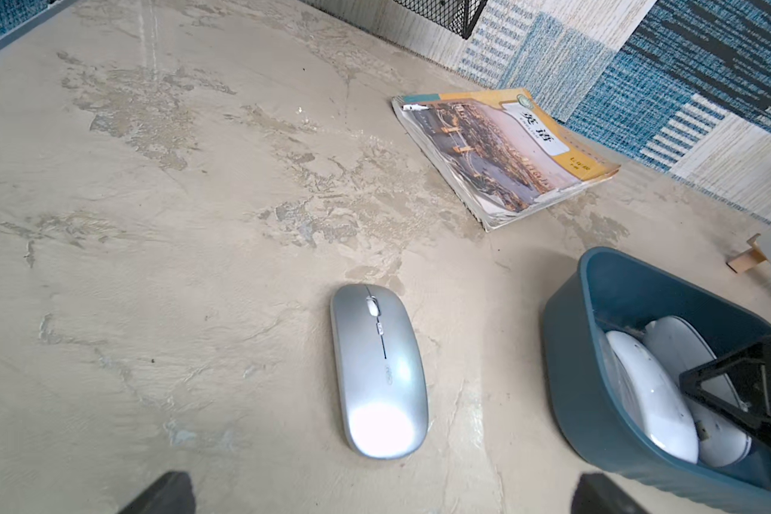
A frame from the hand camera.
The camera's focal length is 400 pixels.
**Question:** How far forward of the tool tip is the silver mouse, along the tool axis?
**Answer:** The silver mouse is 13.8 cm ahead.

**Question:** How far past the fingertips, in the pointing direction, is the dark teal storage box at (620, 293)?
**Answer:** Around 23.9 cm to go.

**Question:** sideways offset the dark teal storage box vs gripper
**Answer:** Roughly 20.2 cm to the right for the dark teal storage box.

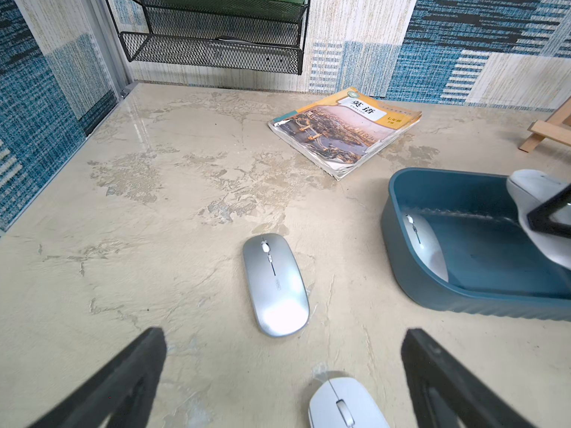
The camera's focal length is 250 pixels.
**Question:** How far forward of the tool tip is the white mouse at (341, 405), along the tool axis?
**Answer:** The white mouse at (341, 405) is 4.3 cm ahead.

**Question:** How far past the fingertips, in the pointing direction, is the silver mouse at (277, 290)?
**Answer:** Around 12.1 cm to go.

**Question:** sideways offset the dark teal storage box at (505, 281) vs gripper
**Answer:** Roughly 25.8 cm to the right for the dark teal storage box.

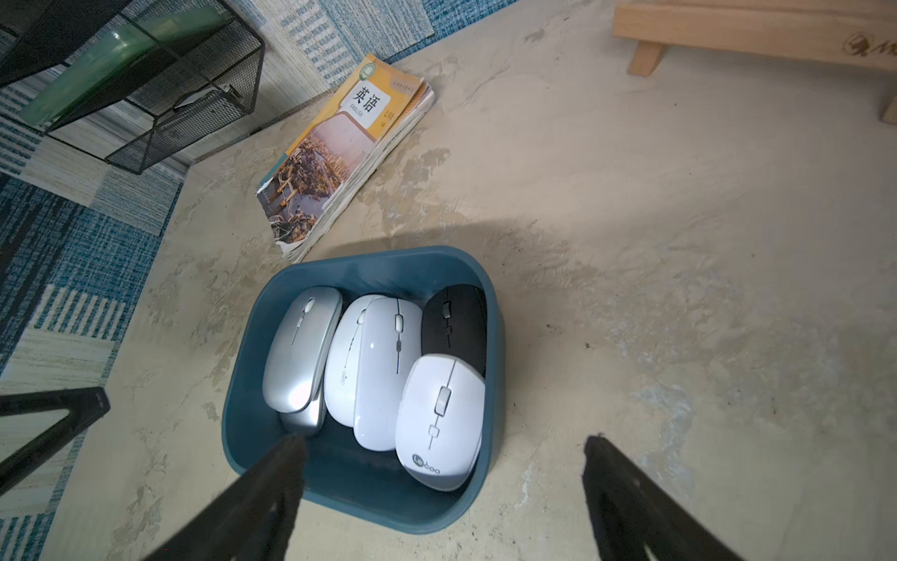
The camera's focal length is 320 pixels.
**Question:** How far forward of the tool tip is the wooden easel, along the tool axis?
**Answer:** The wooden easel is 20.4 cm ahead.

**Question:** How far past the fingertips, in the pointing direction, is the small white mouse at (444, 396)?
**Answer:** Around 8.2 cm to go.

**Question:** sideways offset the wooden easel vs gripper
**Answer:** Roughly 15.8 cm to the right for the wooden easel.

